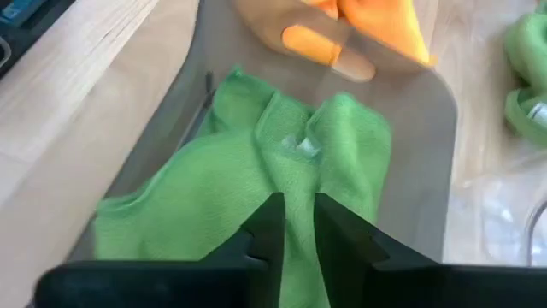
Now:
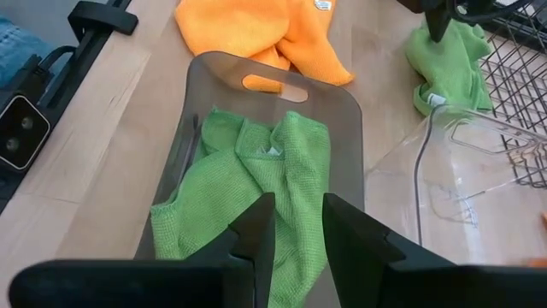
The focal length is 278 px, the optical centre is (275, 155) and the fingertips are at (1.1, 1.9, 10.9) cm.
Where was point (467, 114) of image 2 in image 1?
out of view
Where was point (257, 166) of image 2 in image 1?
[278, 163]
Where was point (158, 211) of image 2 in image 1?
[110, 211]
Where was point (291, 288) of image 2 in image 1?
out of view
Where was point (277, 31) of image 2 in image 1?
out of view
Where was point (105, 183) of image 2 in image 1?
[72, 143]
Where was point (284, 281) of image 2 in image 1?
out of view
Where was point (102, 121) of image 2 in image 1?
[87, 60]
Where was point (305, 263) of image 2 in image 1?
out of view
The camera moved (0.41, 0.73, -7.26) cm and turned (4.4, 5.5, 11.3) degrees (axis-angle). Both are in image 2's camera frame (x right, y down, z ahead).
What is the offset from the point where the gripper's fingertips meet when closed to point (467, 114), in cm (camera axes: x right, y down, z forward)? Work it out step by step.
Match in image 1: out of view, so can't triangulate
Estimated depth ≈ 22.5 cm
Right of the camera ≈ 15.7 cm
Down from the camera ≈ -3.4 cm
Offset = (right, down, depth) - fingertips = (15.7, -3.4, 22.5) - (1.1, 1.9, 10.9) = (14.6, -5.3, 11.6) cm
Between the fingers? no
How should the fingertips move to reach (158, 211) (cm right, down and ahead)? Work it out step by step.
Match in image 1: (110, 211)
Lens distortion: small
Without the rotation = (110, 211) rotated by (-4.4, -5.5, -11.3) degrees = (85, 275)
Disparity in x = 85 - 158 = -73 px
Pixels from centre = 85 - 275 = -190 px
Depth = (focal length · move right - pixels from centre · move ahead) / disparity = (278 · 0.41 - (-190) · (-7.26)) / (-73) = (113.98 - 1379.4) / (-73) = -1265.42 / (-73) = 17.3 cm
Right of the camera = (x - centre x) · depth / focal length = (158 - 275) · 17.3 / 278 = -7.3 cm
Down from the camera = (y - centre y) · depth / focal length = (211 - 155) · 17.3 / 278 = 3.5 cm
Offset = (right, down, depth) - fingertips = (-7.3, 3.5, 17.3) - (1.1, 1.9, 10.9) = (-8.4, 1.6, 6.4) cm
Between the fingers? no
